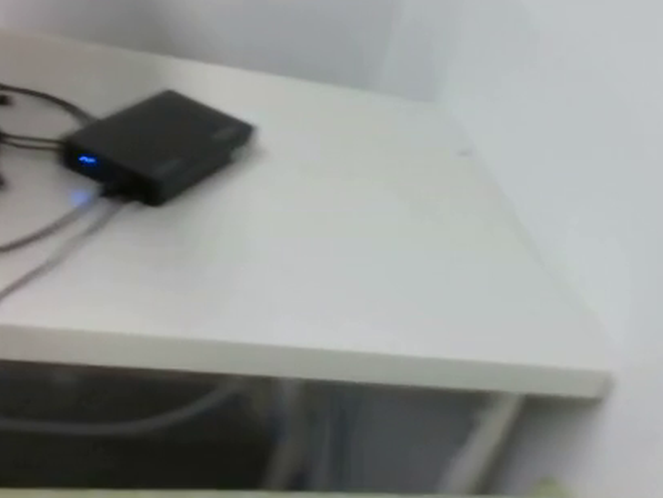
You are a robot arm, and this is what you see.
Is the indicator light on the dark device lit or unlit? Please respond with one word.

Lit

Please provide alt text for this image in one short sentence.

A black electronic device with cables attached rests on a white surface beside a pale wall.

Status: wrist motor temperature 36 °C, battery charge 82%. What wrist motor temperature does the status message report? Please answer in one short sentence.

The reported wrist motor temperature is 36 °C.

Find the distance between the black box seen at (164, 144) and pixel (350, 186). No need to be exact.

218 mm

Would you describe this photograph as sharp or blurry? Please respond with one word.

Blurry

